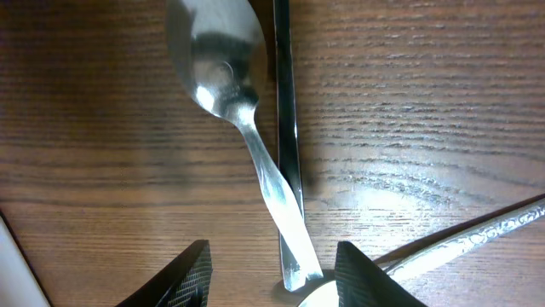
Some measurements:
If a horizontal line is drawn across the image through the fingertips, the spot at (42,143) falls above it.
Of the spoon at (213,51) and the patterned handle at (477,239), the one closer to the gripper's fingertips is the spoon.
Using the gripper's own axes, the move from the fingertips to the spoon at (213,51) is 0.017 metres to the left, 0.064 metres up and 0.017 metres forward.
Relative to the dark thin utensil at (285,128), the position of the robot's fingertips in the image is lower.
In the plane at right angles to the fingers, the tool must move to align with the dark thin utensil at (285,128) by 0.005 metres to the right and 0.039 metres up.
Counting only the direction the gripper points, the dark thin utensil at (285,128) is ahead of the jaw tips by 0.019 metres.
